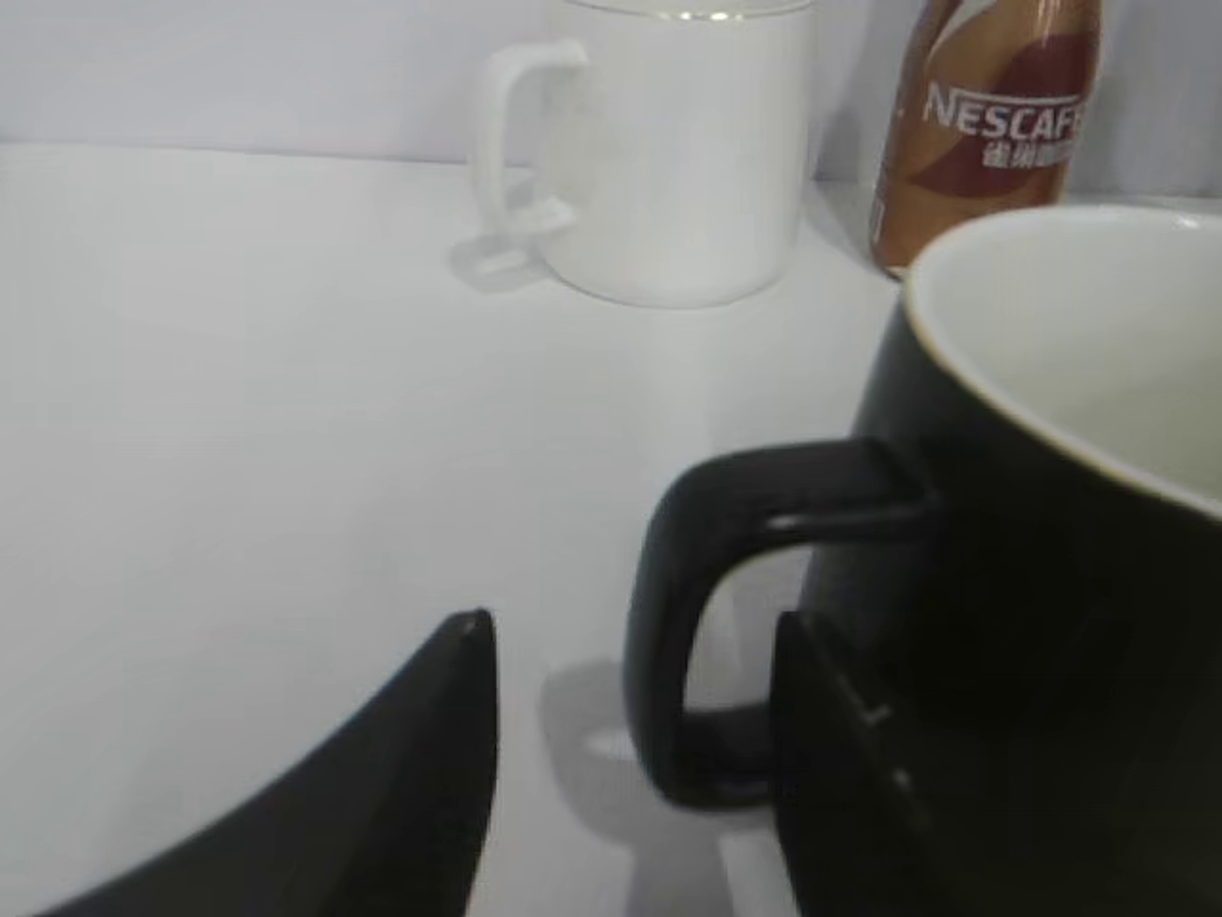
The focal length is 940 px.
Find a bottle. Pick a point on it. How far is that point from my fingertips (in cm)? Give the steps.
Where the fingertips would meet: at (628, 674), depth ≈ 12.0 cm
Bottle: at (999, 71), depth ≈ 27.3 cm
Ahead = object depth - fingertip depth = 27.3 - 12.0 = 15.3 cm
Right of the fingertips ≈ 11.0 cm
Down from the fingertips ≈ -13.4 cm
Distance = sqrt(ahead^2 + right^2 + down^2) = sqrt(15.3^2 + 11.0^2 + (-13.4)^2) = 23.1 cm
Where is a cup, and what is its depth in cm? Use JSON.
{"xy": [676, 106], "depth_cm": 26.3}
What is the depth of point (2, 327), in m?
0.27
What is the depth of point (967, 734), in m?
0.10
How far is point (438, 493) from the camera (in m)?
0.21
